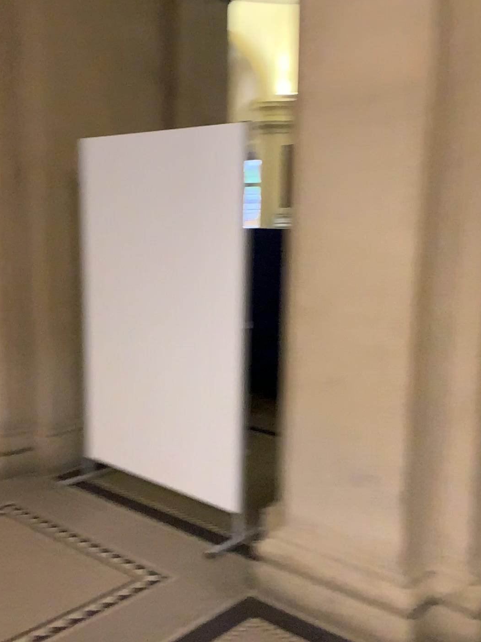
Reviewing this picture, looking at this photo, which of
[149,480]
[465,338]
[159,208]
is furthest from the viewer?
[149,480]

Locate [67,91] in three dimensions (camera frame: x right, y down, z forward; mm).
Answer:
(-995, -1313, 4229)

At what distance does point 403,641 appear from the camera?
257 centimetres

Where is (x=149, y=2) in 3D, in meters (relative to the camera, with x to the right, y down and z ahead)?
(-0.58, -2.02, 4.68)

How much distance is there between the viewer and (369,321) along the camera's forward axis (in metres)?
2.63

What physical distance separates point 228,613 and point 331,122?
6.23 ft

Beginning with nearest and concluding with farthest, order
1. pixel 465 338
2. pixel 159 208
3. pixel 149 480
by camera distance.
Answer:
pixel 465 338, pixel 159 208, pixel 149 480

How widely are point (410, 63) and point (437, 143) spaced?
276mm

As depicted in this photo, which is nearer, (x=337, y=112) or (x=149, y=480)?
(x=337, y=112)

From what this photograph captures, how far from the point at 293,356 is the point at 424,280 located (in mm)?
620

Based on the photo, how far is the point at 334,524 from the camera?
2781 mm

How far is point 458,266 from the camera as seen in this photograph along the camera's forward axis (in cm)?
256

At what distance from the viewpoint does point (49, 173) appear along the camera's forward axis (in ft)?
13.9

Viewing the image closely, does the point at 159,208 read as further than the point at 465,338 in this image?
Yes

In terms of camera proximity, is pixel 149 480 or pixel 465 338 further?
pixel 149 480

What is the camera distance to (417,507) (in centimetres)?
270

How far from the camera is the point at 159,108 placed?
16.0 ft

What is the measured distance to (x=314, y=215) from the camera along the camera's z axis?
2.76 m

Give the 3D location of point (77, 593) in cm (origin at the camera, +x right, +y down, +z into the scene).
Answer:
(-66, 110, 292)

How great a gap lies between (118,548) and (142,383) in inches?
34.7

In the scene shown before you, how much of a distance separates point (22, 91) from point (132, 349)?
1595mm

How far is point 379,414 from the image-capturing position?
2633mm

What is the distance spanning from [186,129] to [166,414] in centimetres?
142
